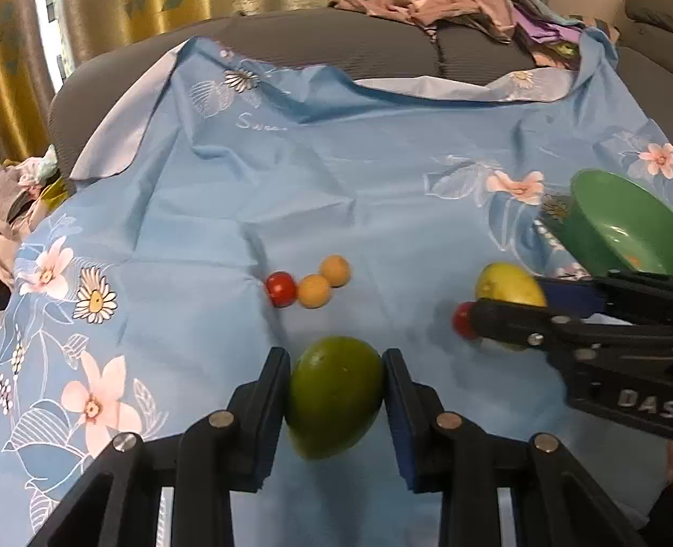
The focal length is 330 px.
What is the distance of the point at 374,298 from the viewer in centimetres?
27.3

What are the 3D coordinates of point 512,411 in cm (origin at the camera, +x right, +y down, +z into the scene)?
(12.7, 9.9, 19.7)

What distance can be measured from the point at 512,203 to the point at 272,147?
12.18 inches

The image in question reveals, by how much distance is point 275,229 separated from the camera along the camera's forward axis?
0.989ft

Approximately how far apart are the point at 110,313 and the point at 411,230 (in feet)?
1.00

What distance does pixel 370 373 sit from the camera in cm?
10.2

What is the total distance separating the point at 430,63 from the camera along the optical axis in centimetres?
54.5

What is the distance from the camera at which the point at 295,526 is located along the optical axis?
148 mm

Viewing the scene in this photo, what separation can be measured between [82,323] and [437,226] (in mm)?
362

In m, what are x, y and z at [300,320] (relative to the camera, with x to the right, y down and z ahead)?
(-0.029, 0.037, 0.258)

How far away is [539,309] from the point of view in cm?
11.6

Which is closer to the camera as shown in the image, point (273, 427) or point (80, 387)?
point (273, 427)

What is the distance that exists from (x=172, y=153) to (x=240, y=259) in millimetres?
286

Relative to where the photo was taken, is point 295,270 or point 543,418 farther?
point 295,270

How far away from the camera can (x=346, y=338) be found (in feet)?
0.35

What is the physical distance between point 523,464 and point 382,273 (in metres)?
0.23

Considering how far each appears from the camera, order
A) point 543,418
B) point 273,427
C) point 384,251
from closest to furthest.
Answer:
point 273,427 → point 543,418 → point 384,251

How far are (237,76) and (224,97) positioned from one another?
0.04m

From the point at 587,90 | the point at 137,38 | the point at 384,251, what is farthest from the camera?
the point at 137,38

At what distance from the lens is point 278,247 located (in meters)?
0.30

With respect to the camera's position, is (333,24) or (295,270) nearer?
(295,270)

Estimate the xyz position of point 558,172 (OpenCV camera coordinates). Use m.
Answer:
(0.361, -0.166, 0.429)

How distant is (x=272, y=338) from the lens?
21.5 cm
